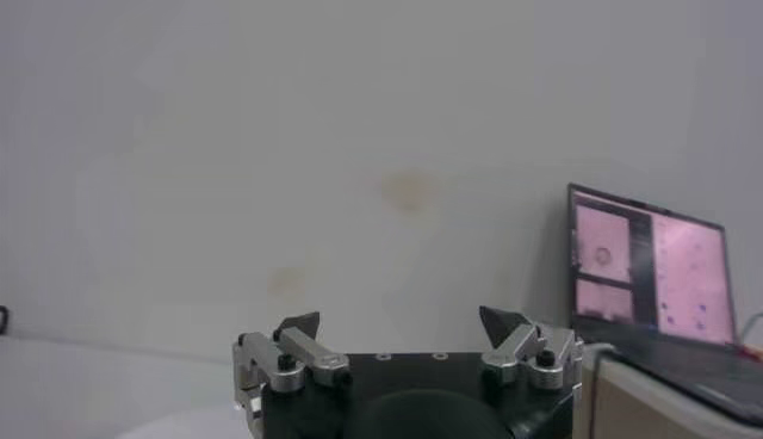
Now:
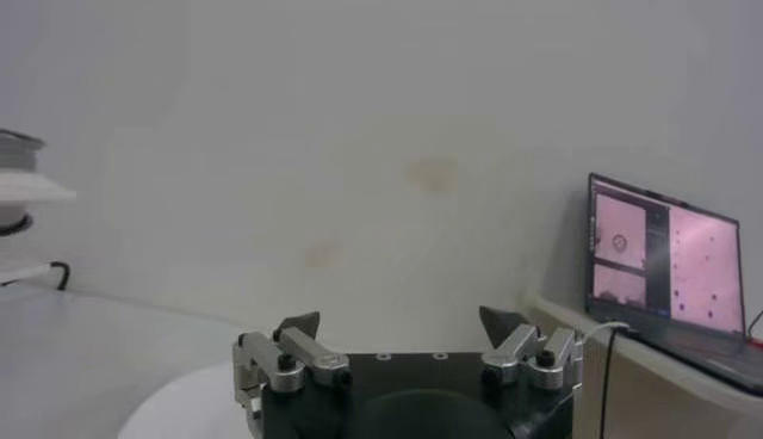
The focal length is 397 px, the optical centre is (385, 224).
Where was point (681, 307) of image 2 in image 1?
[669, 320]
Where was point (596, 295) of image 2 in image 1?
[580, 312]
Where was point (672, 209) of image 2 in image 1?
[656, 217]
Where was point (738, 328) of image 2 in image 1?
[729, 339]
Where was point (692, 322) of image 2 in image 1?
[681, 335]
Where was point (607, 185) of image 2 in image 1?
[587, 196]
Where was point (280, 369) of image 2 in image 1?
on the gripper
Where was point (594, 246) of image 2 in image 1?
[576, 260]
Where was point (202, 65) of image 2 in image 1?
[151, 87]
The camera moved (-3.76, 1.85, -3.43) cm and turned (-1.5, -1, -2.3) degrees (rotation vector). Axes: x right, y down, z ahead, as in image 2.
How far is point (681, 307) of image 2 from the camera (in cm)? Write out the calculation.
In image 1: (669, 320)
Lens distortion: small
With the camera's turn undone = (669, 320) rotated by (1.5, 1, 2.3) degrees = (674, 322)
Disparity in y = 322 − 307 = 15 px
Pixels from centre = 322 − 224 = 98 px
Depth = (focal length × move down − pixels from centre × move ahead) ÷ disparity = (397 × 1.85 − 98 × (-3.43)) ÷ 15 = (734.45 − (-336.14)) ÷ 15 = 1070.59 ÷ 15 = 71.4 cm
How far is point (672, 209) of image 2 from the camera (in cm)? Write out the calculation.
In image 1: (656, 217)
Lens distortion: small
With the camera's turn undone = (656, 217) rotated by (1.5, 1, 2.3) degrees = (667, 218)
Disparity in y = 218 − 209 = 9 px, too small to triangulate
Depth ≈ 77.1 cm
